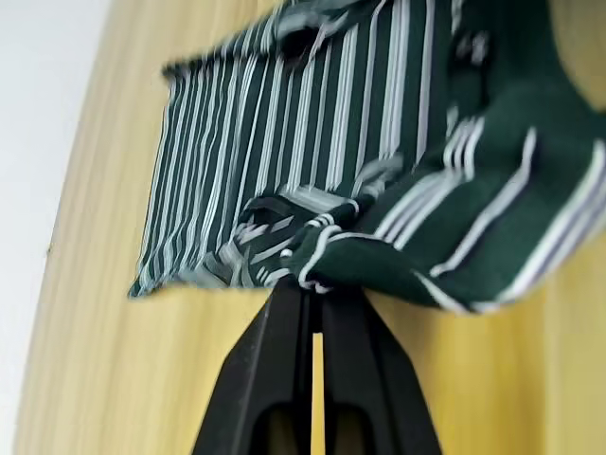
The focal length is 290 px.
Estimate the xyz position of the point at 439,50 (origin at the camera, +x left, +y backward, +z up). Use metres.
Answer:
(-0.066, -0.142, 0.096)

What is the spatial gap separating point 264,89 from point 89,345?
0.431 meters

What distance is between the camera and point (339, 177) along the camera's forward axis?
167 mm

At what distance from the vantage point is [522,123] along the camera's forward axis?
103mm

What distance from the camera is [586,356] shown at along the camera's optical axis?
10.2cm

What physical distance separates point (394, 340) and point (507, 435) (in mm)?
94

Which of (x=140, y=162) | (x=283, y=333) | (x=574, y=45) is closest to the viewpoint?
(x=283, y=333)

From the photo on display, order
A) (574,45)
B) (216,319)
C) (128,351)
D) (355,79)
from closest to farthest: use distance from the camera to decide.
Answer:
(574,45) < (355,79) < (216,319) < (128,351)

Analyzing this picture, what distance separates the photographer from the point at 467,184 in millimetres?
108

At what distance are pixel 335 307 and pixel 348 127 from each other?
0.436 feet

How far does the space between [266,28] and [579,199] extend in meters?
0.265

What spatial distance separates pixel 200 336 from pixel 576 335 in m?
0.247

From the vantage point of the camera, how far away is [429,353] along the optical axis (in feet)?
0.447

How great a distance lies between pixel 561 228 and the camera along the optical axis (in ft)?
0.295

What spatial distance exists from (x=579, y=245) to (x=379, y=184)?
3.27 inches

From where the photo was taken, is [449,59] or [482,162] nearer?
[482,162]

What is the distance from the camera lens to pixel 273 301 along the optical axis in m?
0.073

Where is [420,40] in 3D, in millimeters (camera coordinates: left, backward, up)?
(-59, -149, 107)

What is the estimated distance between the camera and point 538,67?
113 mm

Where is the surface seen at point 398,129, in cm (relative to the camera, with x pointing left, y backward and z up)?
(-4.7, -14.9, 6.0)

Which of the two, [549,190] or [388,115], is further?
[388,115]

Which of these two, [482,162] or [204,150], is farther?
[204,150]

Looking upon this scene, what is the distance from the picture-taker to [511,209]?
9.6 cm
